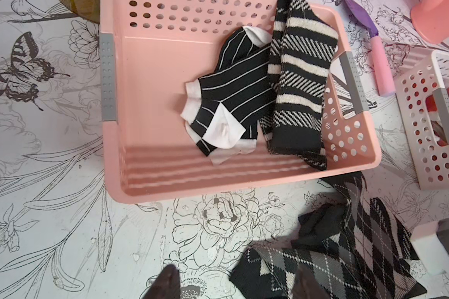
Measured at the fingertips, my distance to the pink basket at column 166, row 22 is 29.7 cm.
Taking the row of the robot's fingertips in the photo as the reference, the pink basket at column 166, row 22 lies above it.
